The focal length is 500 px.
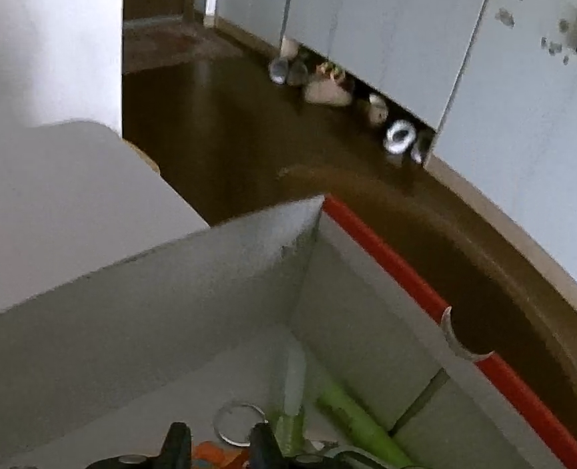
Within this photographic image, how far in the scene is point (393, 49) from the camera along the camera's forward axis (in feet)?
6.072

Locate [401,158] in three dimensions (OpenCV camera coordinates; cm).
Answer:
(45.9, -31.5, 198.0)

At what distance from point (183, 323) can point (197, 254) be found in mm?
44

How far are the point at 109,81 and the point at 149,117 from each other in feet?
2.409

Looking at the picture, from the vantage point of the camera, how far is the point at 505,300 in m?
0.327

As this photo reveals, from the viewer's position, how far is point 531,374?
0.313 m

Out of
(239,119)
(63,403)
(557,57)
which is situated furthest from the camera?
(239,119)

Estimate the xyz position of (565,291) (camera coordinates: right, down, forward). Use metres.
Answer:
(0.996, 0.160, 1.581)

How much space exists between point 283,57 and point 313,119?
0.485m

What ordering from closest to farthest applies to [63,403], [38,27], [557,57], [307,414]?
[63,403]
[307,414]
[38,27]
[557,57]

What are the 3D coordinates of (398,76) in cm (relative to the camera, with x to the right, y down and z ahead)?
(44.1, -63.0, 188.1)

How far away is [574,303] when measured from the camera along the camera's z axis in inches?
61.46

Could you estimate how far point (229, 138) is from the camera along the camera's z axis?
1.835m

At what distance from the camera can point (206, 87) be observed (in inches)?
83.38

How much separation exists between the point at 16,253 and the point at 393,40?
71.19 inches

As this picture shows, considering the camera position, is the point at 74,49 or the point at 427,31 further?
the point at 427,31

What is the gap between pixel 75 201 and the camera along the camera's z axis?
0.371 metres

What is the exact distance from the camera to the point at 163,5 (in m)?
2.559

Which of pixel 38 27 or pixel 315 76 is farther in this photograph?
pixel 315 76

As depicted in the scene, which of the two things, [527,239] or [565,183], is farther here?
[527,239]

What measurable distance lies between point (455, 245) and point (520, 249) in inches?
60.16

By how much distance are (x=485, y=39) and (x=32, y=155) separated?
61.55 inches

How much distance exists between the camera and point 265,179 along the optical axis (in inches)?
66.57
